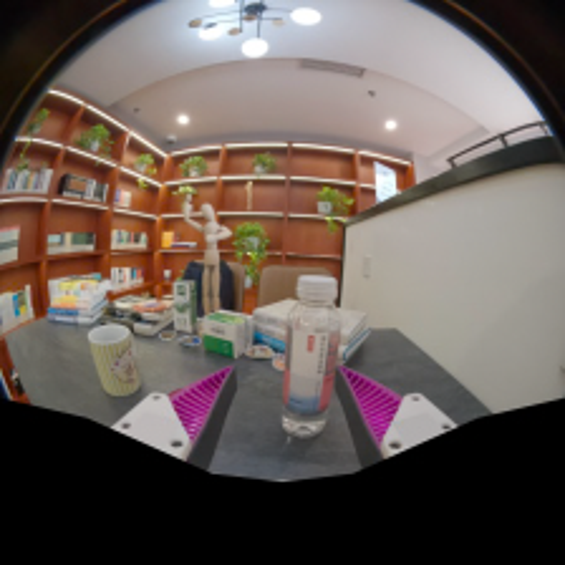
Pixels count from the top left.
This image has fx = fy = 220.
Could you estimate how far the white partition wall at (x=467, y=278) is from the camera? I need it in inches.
Looks like 12.6 inches.
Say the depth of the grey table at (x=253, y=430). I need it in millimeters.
I'd say 234 millimeters.
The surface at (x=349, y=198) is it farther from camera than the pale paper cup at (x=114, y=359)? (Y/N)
Y.
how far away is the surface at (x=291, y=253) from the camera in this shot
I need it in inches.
98.4 inches.
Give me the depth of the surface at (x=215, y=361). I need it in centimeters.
It's roughly 40.6 centimeters from the lens.
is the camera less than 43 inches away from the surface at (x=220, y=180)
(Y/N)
N.
